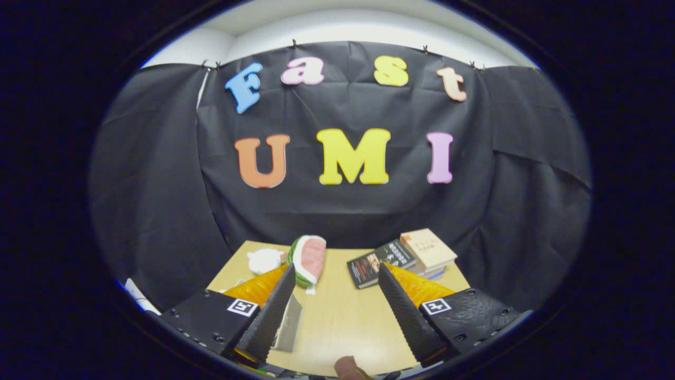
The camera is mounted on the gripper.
(1) From the camera, how far is the dark book @ [366, 269]? (Unit: millimeters)
Solution: 618 millimetres
(2) I want to know how far the light wooden table @ [343, 316] is from the camera. (Unit: millimeters)
Solution: 438 millimetres
(3) Camera-to-white plush @ [264, 260] range? (Unit: millimeters)
Solution: 615 millimetres
(4) Please tell me the depth of the watermelon-slice toy @ [310, 259] as seen from the camera. (Unit: millimeters)
Solution: 625 millimetres
(5) Which has more distance from the camera: pixel [311, 260] or pixel [277, 117]?
Solution: pixel [277, 117]
(6) Could you work out the distance between pixel [317, 140] and pixel [442, 116]? (Unit: millimeters)
Solution: 704 millimetres
(7) How far does pixel [332, 210] lie from the point of view of this shot? (Unit: millimeters)
Solution: 896 millimetres
(8) How much distance separates the camera from pixel [461, 133]? (Unit: millimeters)
Solution: 726 millimetres
